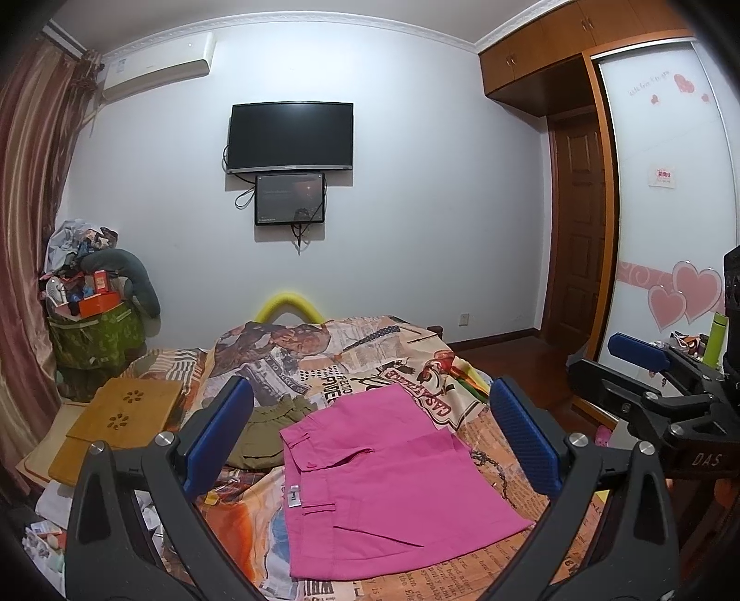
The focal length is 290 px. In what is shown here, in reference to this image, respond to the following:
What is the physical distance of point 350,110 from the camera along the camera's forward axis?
1425 mm

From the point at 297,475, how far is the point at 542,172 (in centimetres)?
270.6

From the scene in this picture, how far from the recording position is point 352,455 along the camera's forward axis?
17.49 inches

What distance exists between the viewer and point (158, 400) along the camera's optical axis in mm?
635

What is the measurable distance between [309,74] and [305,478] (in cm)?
196.3

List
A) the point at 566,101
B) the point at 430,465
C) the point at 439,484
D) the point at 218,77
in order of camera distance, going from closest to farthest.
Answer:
1. the point at 439,484
2. the point at 430,465
3. the point at 218,77
4. the point at 566,101

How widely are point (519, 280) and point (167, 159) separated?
276.1cm

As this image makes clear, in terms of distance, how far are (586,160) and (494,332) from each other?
165.6cm

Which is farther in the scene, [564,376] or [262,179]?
[564,376]

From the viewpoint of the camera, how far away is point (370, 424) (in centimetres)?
53.5

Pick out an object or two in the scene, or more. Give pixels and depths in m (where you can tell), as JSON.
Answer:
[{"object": "folded bright pink cotton pants", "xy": [388, 485], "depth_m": 0.361}, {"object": "green patterned fabric bin", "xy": [94, 334]}, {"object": "crumpled olive-green garment", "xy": [268, 430], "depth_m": 0.552}, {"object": "black wall-mounted television", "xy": [291, 137], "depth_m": 1.375}]

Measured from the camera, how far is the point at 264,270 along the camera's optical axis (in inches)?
62.80

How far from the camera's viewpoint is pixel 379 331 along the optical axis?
0.948 metres

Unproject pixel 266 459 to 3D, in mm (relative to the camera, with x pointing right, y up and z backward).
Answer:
(-210, -323, -475)

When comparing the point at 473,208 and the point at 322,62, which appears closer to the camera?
the point at 322,62

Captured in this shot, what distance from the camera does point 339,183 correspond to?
1.595 meters

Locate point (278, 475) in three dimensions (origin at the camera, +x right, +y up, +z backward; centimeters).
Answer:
(-17.5, -33.3, -43.7)

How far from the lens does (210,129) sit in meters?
1.278
